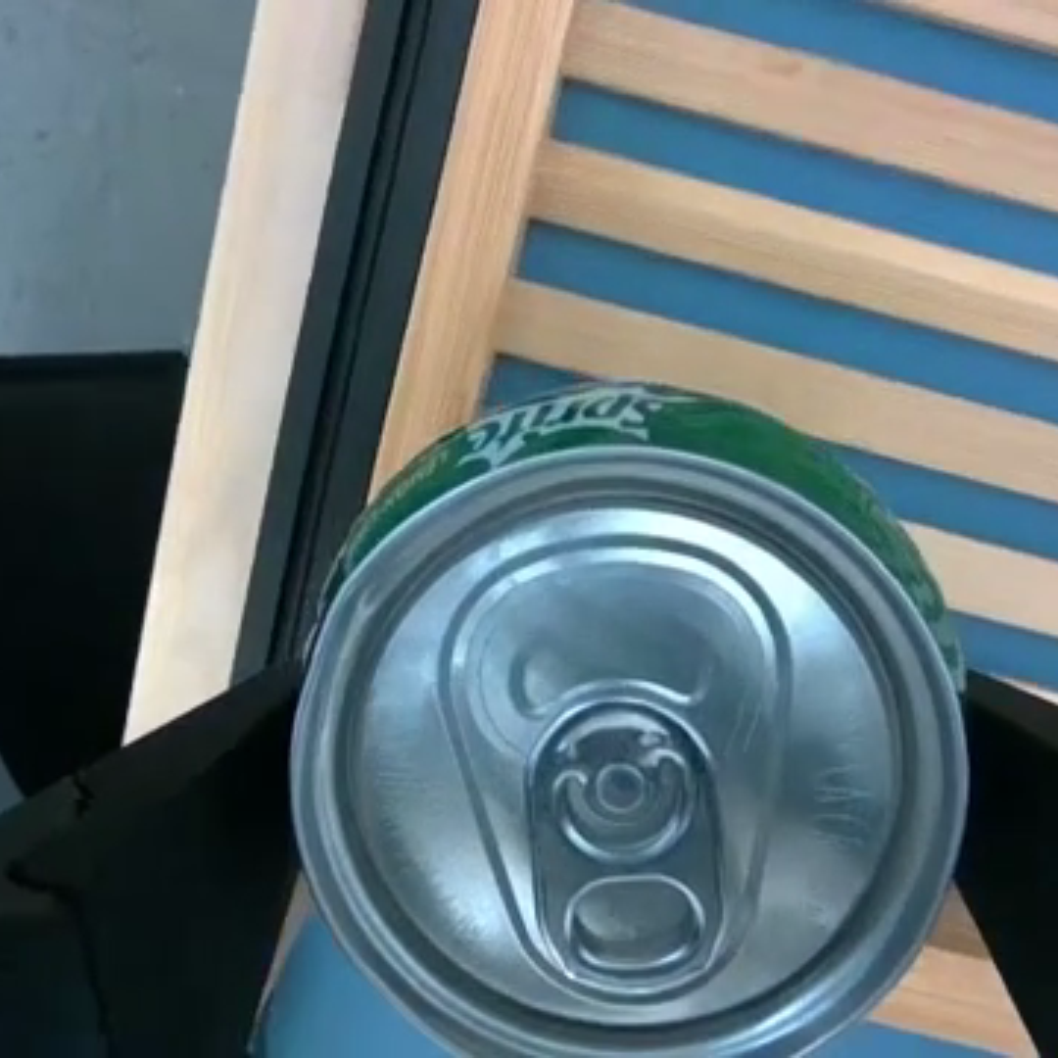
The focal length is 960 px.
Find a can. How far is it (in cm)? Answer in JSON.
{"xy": [627, 739], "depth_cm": 7.7}
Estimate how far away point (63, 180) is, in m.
0.975
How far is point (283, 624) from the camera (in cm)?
18.9
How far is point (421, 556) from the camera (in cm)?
7.8
